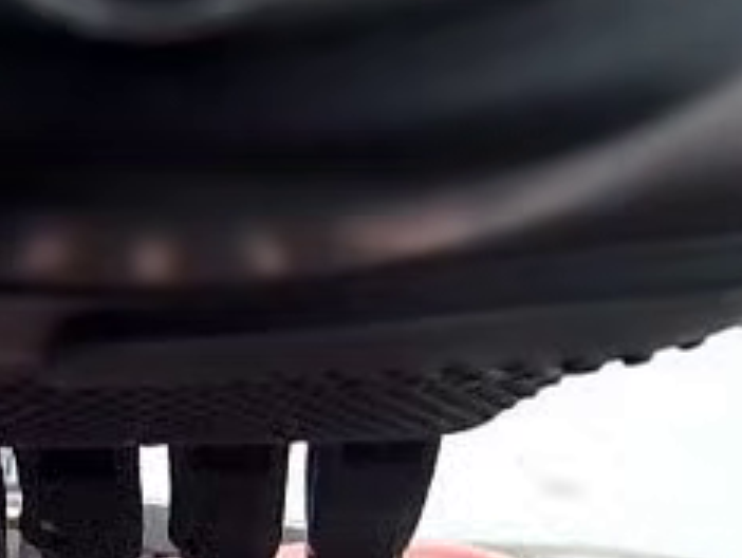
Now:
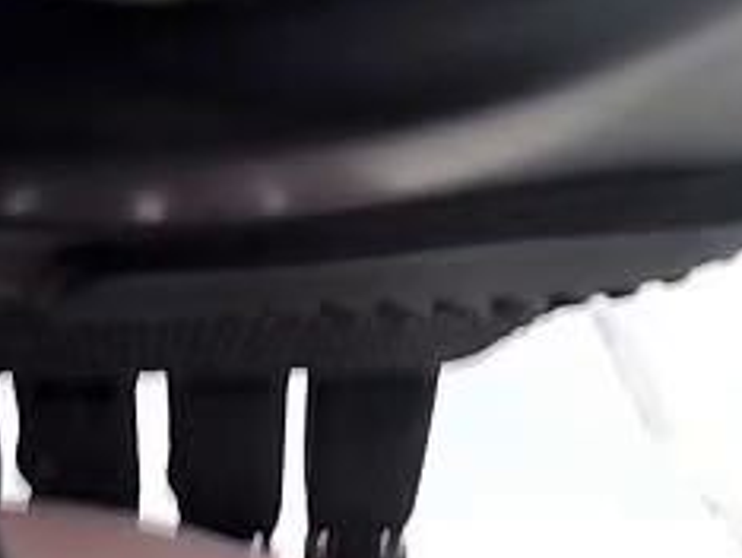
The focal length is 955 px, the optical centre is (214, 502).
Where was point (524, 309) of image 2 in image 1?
on the gripper
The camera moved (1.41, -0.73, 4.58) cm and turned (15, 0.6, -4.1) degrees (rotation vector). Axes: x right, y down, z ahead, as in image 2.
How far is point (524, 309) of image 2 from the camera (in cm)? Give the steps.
In image 1: it moves with the camera, so can't triangulate
Estimated depth: about 7.0 cm
